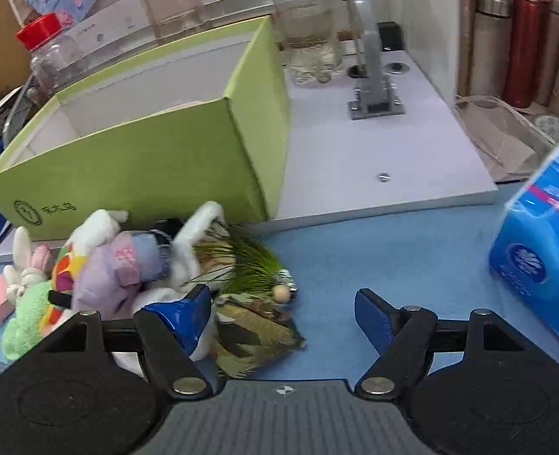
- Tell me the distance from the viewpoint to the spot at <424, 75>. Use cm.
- 28.8 centimeters.
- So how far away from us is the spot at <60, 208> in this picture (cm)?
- 21.6 centimeters.
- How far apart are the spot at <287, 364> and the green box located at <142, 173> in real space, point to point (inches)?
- 5.4 inches.
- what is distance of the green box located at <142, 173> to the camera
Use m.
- 0.178 meters.
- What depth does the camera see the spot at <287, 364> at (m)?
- 0.162 meters.
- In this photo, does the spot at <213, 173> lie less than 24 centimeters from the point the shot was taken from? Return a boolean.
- True
